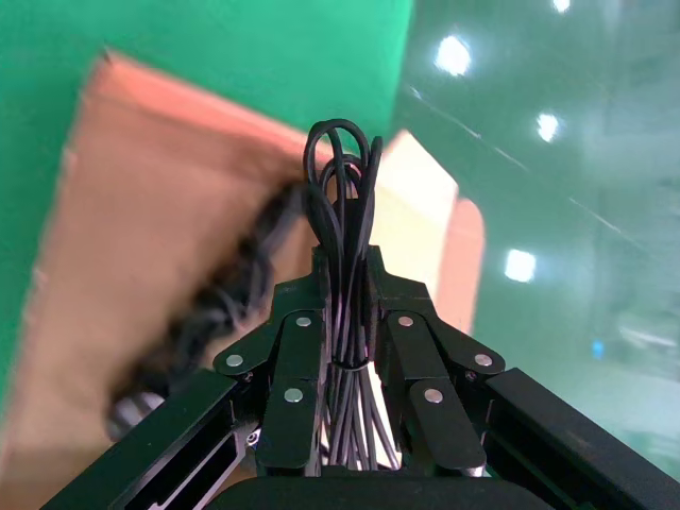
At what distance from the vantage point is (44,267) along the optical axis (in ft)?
0.853

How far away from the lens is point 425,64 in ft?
1.574

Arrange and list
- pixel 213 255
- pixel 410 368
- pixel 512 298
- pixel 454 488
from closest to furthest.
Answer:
pixel 454 488
pixel 410 368
pixel 213 255
pixel 512 298

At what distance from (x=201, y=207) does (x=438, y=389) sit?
0.262 meters

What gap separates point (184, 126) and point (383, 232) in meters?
0.189

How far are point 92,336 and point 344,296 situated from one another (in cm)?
20.6

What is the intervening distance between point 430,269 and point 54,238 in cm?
32.6

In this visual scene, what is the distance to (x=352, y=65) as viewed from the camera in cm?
40.0

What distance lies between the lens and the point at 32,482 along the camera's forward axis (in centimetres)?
25.8

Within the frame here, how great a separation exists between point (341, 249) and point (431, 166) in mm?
332

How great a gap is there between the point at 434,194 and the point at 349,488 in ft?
1.360

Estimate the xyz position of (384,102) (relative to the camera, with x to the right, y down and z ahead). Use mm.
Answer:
(40, -139, 426)

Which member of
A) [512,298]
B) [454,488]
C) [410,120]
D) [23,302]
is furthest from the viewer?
[512,298]

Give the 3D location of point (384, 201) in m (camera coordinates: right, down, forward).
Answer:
(0.038, -0.047, 0.413)

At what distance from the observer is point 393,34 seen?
43.0cm

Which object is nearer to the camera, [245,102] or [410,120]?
[245,102]

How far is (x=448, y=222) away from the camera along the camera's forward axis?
484 millimetres

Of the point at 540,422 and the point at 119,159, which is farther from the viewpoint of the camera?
the point at 119,159

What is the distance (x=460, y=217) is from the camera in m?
0.498

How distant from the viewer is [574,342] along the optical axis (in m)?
0.715

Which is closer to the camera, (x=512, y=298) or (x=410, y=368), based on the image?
(x=410, y=368)

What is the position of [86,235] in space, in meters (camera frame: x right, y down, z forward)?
(-0.154, -0.012, 0.273)

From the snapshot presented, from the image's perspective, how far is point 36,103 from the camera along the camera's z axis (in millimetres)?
256
